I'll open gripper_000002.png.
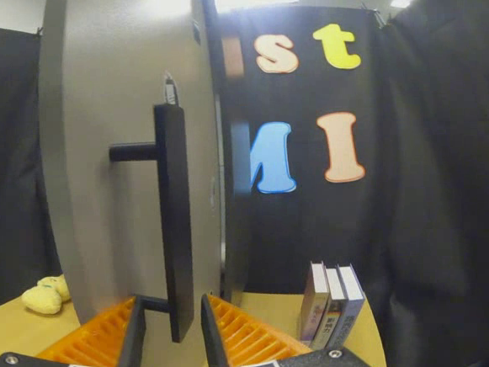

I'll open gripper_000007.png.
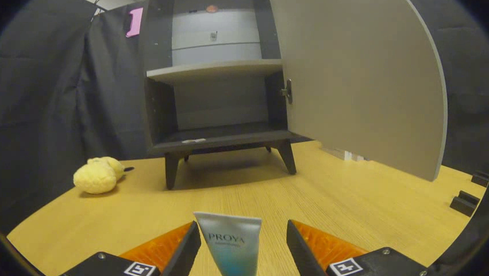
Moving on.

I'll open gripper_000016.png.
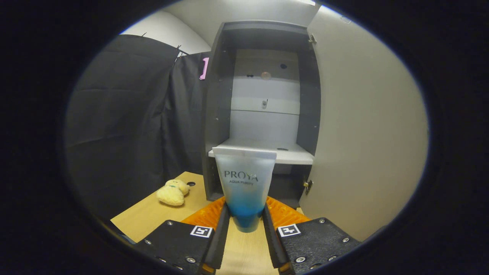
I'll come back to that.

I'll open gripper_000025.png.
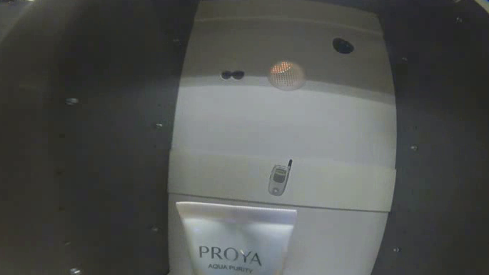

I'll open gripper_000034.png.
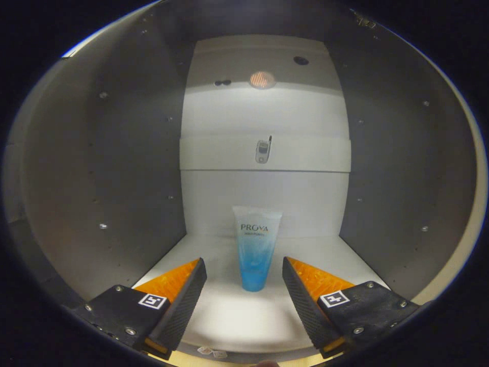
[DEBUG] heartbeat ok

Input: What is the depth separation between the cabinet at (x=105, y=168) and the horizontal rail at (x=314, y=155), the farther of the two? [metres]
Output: about 0.151 meters
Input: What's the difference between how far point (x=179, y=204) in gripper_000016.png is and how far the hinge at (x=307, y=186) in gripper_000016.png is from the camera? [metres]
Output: about 0.093 meters
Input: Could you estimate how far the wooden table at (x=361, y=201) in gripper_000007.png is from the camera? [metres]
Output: about 0.304 meters
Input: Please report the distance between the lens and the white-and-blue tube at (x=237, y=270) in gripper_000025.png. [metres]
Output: about 0.080 meters
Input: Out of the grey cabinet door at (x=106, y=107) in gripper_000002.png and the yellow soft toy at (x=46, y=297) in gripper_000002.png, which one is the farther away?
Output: the yellow soft toy
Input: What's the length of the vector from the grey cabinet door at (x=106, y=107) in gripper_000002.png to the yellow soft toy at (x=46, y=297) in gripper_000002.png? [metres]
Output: about 0.802 meters
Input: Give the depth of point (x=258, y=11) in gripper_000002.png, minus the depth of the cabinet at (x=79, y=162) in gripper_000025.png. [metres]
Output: 0.898 meters
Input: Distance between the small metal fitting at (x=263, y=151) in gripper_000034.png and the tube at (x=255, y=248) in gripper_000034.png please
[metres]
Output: about 0.199 meters
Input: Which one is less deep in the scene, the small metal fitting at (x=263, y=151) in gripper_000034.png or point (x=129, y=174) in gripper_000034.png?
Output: point (x=129, y=174) in gripper_000034.png
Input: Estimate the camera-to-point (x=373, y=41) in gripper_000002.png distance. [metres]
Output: about 1.038 meters
